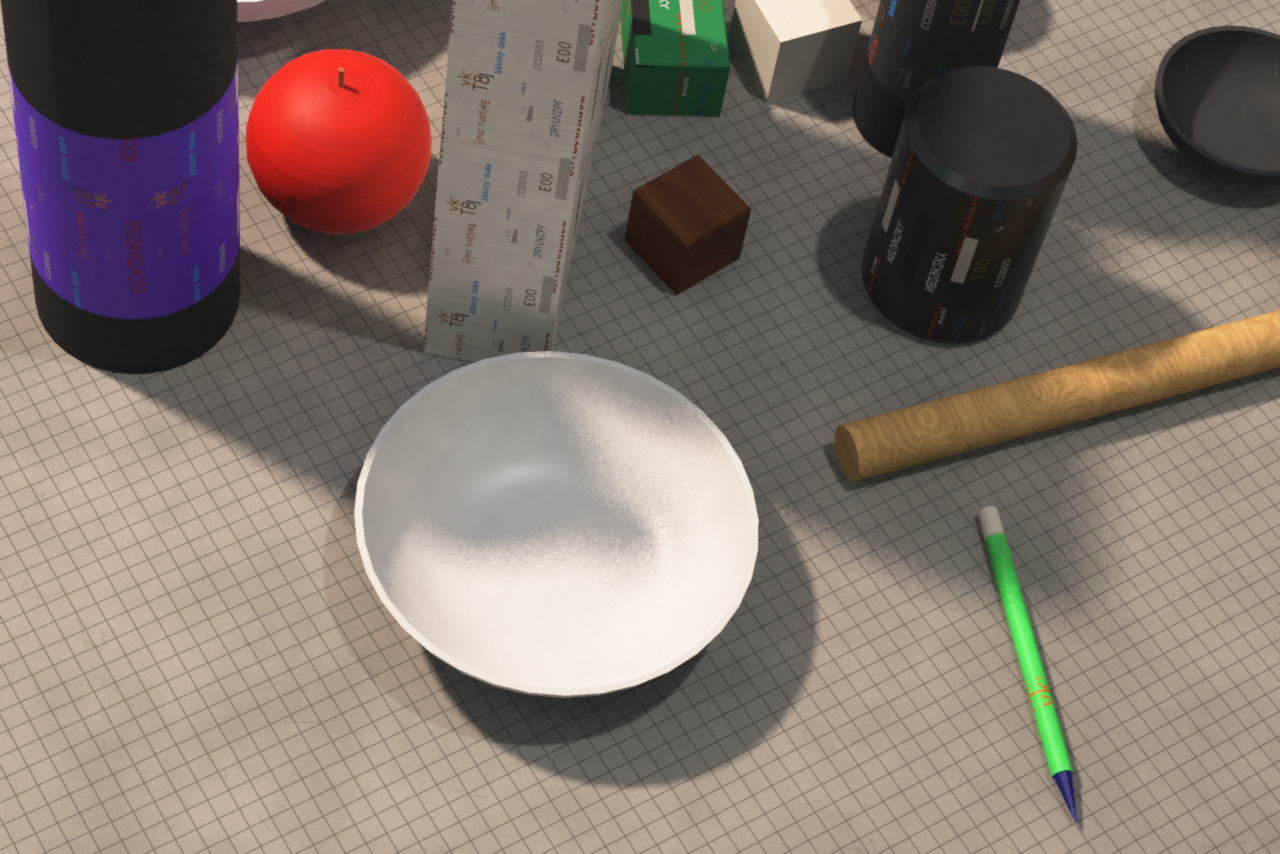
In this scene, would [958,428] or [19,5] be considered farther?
[958,428]

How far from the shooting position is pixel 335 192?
1158mm

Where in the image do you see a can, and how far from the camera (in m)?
[967,203], 1.129 m

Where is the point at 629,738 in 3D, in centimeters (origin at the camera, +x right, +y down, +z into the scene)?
(-0.4, 12.5, 108.4)

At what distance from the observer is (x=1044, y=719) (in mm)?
1101

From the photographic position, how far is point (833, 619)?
3.694ft

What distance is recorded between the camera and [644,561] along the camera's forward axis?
112.6 cm

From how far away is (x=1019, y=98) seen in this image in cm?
115.2

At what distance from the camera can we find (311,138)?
115.1cm

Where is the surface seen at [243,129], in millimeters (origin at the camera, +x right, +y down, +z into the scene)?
(-181, -136, 1236)

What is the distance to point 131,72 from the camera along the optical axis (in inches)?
39.23

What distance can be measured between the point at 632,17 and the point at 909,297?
7.51 inches

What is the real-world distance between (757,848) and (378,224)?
32.7 centimetres

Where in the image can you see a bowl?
[1224, 102]

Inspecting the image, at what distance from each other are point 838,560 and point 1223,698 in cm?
16.9

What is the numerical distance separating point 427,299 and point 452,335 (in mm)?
25

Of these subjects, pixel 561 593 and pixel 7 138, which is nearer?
pixel 561 593

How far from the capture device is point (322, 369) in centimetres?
116.7

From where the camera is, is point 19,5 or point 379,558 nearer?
point 19,5
